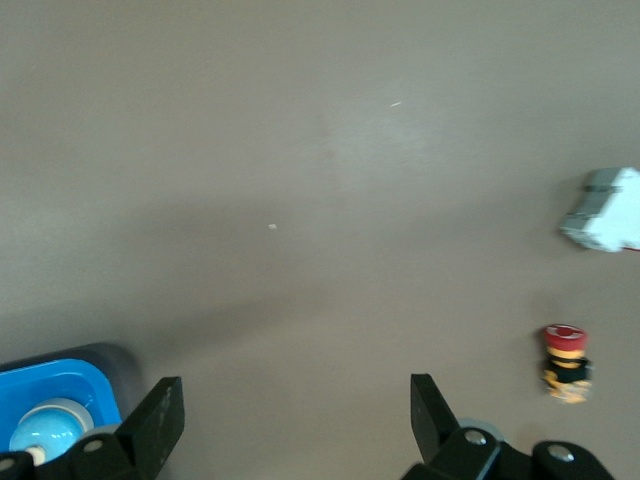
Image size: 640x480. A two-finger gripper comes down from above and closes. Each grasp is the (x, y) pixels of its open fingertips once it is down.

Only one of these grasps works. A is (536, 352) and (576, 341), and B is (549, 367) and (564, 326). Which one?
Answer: A

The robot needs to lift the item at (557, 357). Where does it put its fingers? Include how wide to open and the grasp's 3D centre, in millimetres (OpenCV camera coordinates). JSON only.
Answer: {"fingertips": [[535, 364], [585, 354]], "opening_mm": 60, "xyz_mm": [264, 131, 424]}

